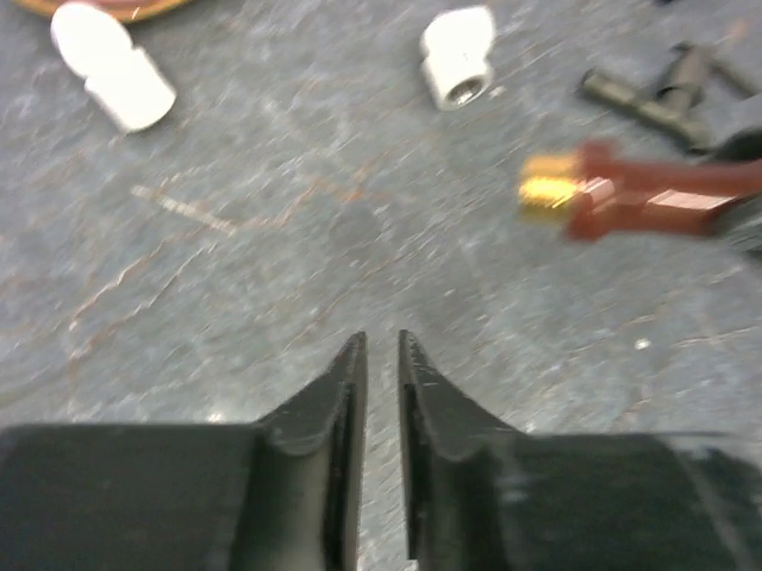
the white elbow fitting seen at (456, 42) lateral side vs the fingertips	Right.
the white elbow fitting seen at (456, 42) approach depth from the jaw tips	23.0 cm.
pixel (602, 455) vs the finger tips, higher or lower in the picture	Lower.
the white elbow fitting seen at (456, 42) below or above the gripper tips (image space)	Above.
